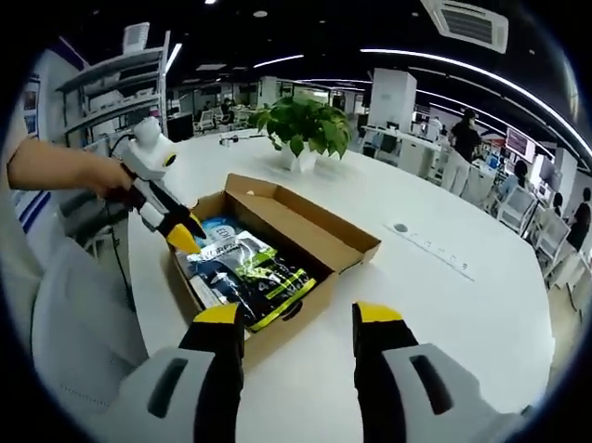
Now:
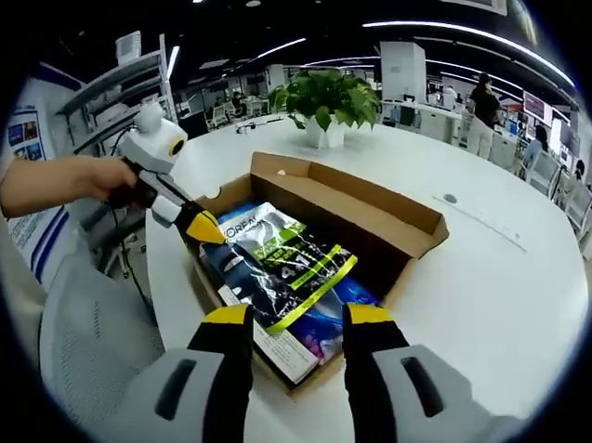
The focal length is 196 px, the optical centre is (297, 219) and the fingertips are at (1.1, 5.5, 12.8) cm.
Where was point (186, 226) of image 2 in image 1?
[166, 233]
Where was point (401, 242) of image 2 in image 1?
[329, 260]
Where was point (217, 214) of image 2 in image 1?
[193, 222]
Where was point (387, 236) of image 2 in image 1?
[319, 254]
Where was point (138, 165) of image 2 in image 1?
[135, 174]
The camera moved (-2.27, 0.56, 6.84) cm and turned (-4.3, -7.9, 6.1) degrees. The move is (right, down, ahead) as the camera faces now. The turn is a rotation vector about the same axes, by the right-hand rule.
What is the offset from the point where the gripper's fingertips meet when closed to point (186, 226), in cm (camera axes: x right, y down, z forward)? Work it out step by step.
Same point in image 1: (166, 233)
Lens distortion: too large to triangulate
Estimated depth ~ 19.4 cm
Right of the camera ~ -12.4 cm
Down from the camera ~ 0.7 cm
From the fingertips = (right, down, depth) - fingertips = (-12.4, 0.7, 19.4) - (1.1, 5.5, 12.8) = (-13.5, -4.8, 6.6) cm
Between the fingers? no
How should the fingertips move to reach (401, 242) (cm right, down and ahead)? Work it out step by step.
Same point in image 1: (329, 260)
Lens distortion: too large to triangulate
Estimated depth ~ 18.0 cm
Right of the camera ~ 10.6 cm
Down from the camera ~ 2.4 cm
From the fingertips = (right, down, depth) - fingertips = (10.6, 2.4, 18.0) - (1.1, 5.5, 12.8) = (9.5, -3.1, 5.2) cm
Between the fingers? no
